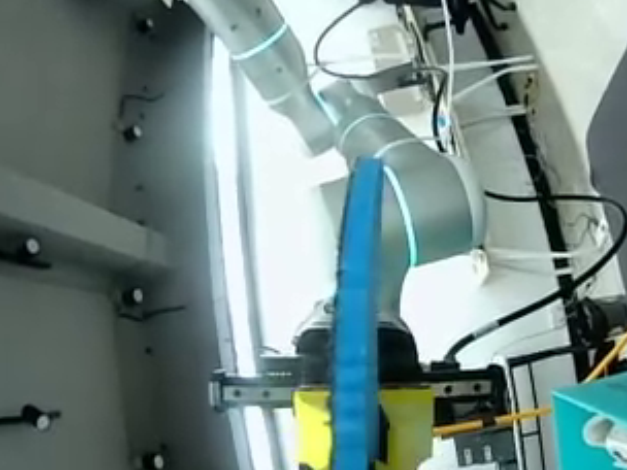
Please identify which of pixel (36, 200) and pixel (151, 262) is nearest the camera.
Answer: pixel (36, 200)
please estimate depth for pixel (500, 345)
Measure in m. Leave out the unit.
Answer: 2.77
How far off is pixel (520, 332) from whoever took this picture, in m? Leave out the unit.
Answer: 2.75
is the camera less than 4 m away from pixel (557, 231)
Answer yes or no.
Answer: Yes
